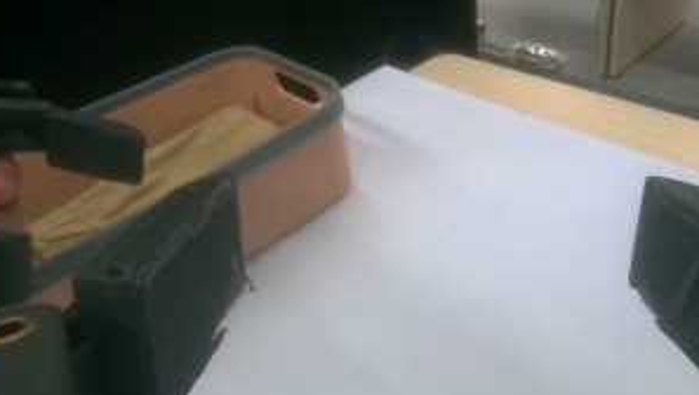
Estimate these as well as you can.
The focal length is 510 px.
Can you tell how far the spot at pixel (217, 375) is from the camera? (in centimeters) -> Depth: 32.2 cm.
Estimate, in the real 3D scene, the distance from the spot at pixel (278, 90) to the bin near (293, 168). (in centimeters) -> Approximately 13.9 cm.
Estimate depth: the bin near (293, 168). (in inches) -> 14.7 in or so.
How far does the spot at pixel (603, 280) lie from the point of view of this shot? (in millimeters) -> 310 mm.
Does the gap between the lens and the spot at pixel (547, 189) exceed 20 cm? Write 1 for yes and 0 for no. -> 1
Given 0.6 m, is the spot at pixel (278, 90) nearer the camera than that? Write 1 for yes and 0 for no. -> 1
